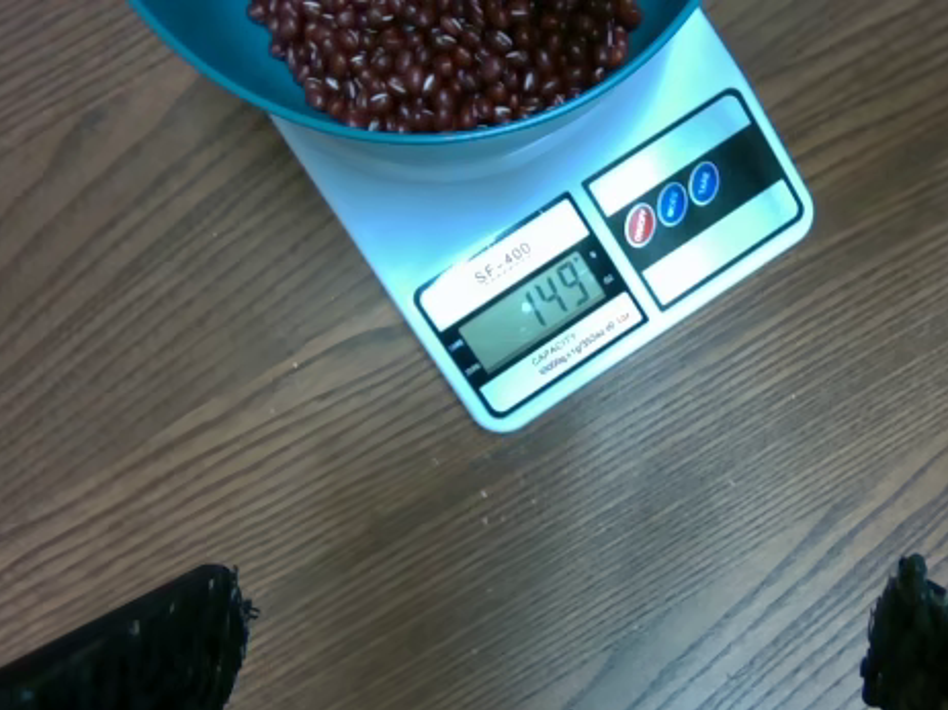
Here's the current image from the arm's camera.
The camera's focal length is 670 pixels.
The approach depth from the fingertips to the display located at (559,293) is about 16.3 centimeters.
